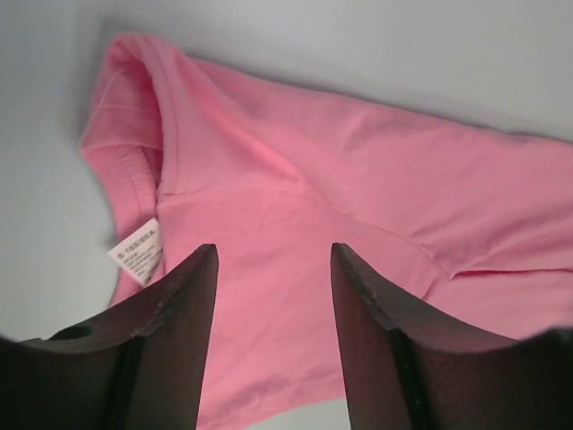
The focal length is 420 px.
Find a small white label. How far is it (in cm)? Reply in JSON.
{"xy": [137, 253], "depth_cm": 22.0}
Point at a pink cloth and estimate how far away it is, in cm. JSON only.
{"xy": [495, 224], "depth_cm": 32.7}
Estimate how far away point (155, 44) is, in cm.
17.2
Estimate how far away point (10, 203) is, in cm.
19.4
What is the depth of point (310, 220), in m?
0.25
